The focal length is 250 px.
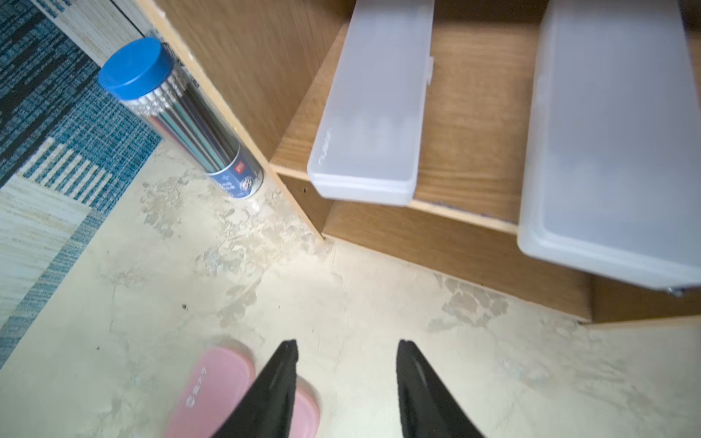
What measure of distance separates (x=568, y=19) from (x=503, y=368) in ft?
0.958

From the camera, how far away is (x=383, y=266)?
327mm

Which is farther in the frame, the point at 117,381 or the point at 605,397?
the point at 117,381

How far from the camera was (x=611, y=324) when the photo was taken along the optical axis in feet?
0.743

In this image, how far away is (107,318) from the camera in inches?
14.56

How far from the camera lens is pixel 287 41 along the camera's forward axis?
181mm

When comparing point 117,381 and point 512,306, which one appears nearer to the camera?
point 512,306

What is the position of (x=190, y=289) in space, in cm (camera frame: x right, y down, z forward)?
(-23.1, 9.9, 36.5)

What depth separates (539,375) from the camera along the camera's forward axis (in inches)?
9.98

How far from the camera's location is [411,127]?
0.514 feet

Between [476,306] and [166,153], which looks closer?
[476,306]

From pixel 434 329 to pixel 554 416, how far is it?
0.413 feet

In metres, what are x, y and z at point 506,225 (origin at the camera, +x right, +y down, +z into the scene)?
(0.097, 0.004, 0.149)

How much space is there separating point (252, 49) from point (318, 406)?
32.2cm

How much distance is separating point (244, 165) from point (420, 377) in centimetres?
36.8

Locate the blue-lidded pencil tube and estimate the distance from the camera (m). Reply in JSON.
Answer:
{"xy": [178, 113], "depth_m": 0.268}

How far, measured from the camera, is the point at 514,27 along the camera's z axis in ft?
0.682

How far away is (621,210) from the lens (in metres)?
0.116
